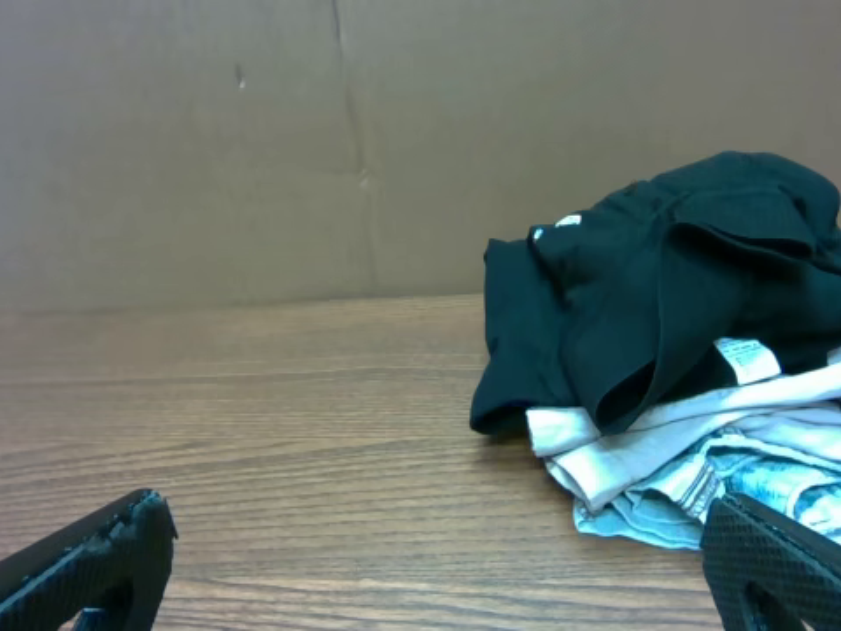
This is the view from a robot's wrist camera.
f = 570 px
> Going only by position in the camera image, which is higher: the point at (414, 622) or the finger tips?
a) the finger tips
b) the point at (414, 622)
a
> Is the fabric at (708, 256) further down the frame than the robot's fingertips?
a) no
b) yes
a
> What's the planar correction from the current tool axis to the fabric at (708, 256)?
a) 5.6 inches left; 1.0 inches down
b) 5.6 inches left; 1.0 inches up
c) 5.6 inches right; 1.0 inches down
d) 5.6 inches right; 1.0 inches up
c
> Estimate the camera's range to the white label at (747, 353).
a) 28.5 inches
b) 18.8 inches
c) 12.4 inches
c
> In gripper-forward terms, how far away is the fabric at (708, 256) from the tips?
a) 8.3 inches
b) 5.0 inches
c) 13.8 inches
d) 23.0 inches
a
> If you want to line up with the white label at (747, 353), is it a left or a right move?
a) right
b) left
a
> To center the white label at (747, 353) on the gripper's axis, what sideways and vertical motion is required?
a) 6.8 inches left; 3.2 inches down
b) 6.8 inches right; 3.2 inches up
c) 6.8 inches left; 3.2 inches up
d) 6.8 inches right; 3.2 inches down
d
